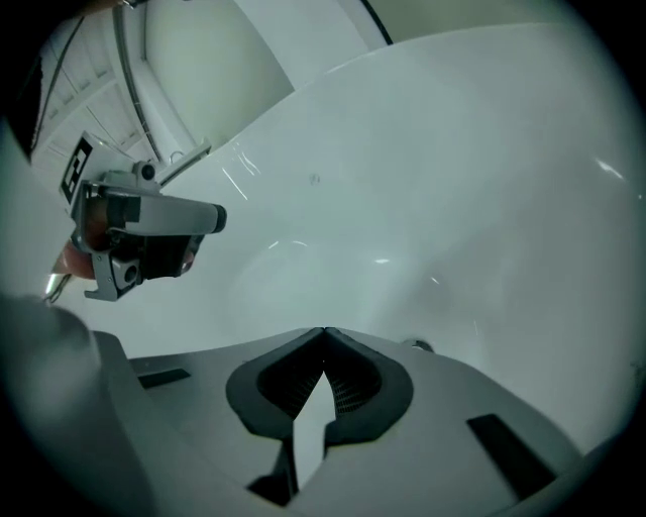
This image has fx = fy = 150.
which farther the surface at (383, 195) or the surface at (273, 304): the surface at (273, 304)
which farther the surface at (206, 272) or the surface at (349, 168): the surface at (206, 272)
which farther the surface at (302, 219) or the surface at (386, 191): the surface at (302, 219)
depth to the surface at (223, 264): 53 cm
